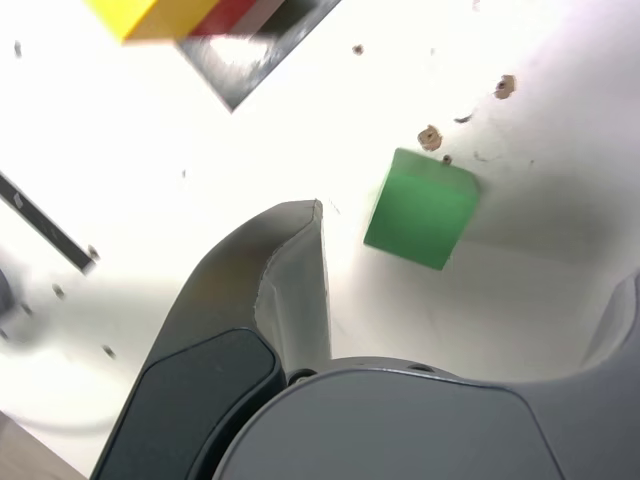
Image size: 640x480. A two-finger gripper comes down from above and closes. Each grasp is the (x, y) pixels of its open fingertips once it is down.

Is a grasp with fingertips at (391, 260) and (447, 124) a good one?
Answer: Yes

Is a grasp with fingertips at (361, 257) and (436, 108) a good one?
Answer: Yes

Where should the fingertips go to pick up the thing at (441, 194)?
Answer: [[360, 180], [476, 219]]

